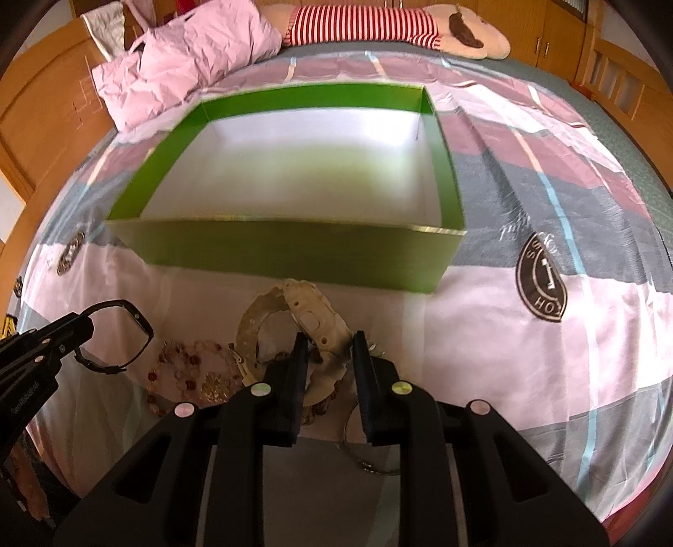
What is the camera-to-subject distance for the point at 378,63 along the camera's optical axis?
0.45 meters

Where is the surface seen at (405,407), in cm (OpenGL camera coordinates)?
(2.2, -4.0, -6.9)

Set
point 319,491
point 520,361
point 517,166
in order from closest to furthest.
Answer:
point 319,491 → point 520,361 → point 517,166

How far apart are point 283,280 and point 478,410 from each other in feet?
0.53

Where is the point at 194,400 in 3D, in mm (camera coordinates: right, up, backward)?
(-100, -92, -154)

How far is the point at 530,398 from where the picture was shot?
0.427ft

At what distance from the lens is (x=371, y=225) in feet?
0.41

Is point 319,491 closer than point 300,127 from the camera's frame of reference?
Yes

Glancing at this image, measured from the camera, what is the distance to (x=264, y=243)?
0.15 m

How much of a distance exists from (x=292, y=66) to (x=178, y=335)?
2.033 feet

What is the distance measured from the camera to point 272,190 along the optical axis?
24.4 cm

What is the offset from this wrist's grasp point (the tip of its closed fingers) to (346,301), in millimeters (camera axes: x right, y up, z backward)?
(9, 18, -54)

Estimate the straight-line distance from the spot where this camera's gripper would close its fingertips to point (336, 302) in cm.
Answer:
5.6

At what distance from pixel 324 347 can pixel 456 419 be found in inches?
2.49

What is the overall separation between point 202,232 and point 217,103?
0.718ft

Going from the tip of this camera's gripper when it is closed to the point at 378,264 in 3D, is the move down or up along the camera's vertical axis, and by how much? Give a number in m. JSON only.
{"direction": "up", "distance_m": 0.043}

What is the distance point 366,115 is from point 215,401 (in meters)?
0.31

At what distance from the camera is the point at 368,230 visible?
129 mm

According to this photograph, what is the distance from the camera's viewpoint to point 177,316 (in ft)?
0.62

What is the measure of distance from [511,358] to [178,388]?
0.817 feet

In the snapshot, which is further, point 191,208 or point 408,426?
point 191,208

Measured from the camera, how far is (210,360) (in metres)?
0.17

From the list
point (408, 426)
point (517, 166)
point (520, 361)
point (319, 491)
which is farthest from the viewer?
point (517, 166)

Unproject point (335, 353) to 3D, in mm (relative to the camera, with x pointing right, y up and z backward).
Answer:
(2, -35, -112)

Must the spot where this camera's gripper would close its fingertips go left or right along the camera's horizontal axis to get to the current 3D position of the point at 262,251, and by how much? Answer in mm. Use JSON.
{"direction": "left", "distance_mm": 46}

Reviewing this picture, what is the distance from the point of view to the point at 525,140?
0.27m

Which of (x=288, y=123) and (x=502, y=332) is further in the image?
(x=288, y=123)
